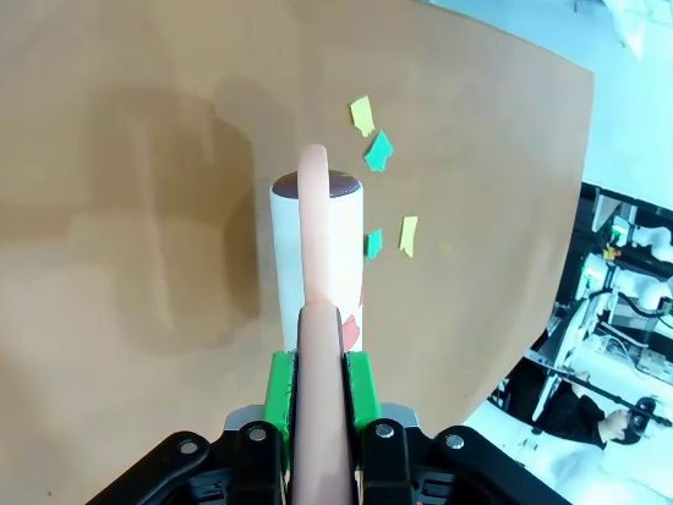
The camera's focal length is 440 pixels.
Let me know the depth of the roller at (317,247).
162 mm
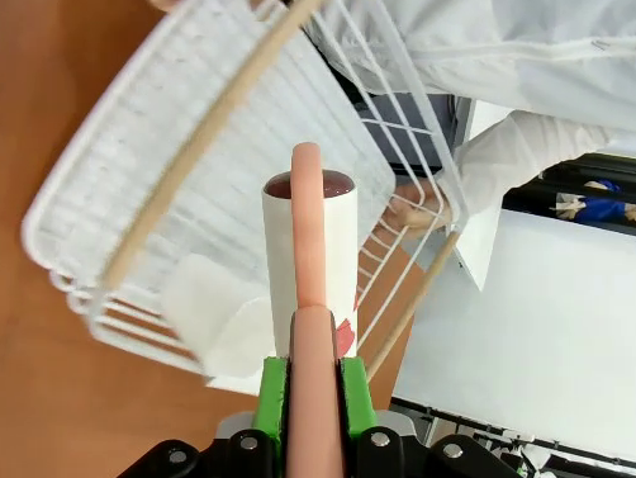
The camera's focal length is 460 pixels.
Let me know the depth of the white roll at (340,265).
187 mm
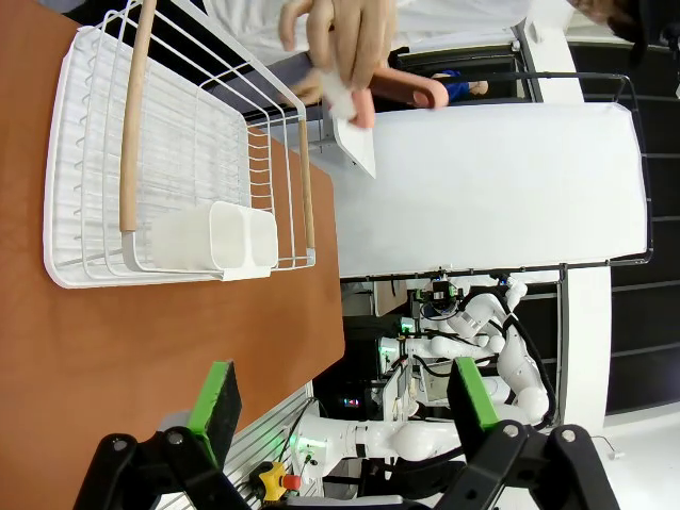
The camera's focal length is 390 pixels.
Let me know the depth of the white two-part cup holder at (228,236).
420 mm
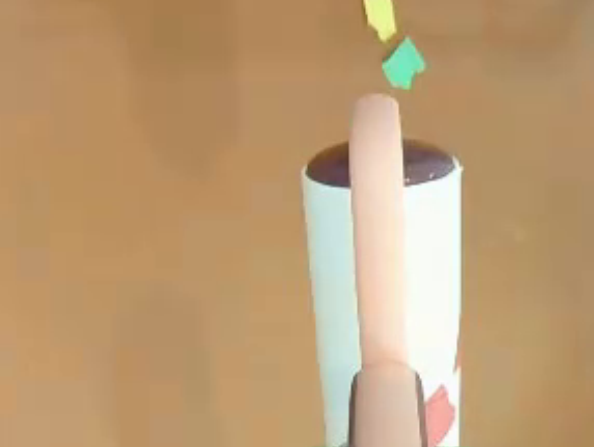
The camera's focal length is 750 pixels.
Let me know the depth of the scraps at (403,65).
409 mm
